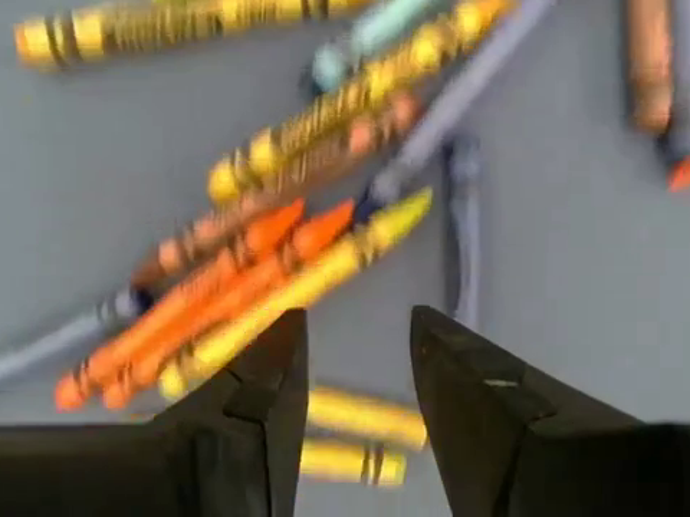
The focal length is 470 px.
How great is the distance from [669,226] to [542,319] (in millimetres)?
46

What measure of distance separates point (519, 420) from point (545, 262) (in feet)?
0.310

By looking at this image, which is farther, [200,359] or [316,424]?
[316,424]

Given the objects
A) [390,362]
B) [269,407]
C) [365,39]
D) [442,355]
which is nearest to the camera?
[269,407]

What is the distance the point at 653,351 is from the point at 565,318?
35 millimetres

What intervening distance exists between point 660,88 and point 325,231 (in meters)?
0.097

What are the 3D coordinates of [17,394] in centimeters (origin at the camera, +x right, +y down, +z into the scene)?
(-10.0, 4.1, 13.6)

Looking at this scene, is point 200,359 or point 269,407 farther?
point 200,359

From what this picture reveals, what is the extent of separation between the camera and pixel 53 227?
12.3 centimetres

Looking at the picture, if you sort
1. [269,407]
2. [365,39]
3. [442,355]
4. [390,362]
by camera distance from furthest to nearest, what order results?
[390,362] > [365,39] > [442,355] > [269,407]

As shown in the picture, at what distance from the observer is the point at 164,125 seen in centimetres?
12.0

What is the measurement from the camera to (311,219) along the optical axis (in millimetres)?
132

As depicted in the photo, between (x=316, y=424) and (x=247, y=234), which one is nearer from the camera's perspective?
(x=247, y=234)

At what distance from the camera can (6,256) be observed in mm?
123

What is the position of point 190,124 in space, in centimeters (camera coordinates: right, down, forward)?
(-4.1, -3.5, 12.0)

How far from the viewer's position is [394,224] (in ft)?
0.429

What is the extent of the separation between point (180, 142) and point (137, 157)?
12mm

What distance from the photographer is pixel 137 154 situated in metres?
0.121

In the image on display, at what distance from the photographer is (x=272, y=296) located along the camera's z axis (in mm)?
131

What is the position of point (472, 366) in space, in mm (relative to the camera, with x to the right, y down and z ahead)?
(20, 17, 76)

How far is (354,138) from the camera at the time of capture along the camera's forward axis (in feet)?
0.400

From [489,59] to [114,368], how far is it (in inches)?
5.22

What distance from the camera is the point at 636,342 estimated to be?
0.159 meters
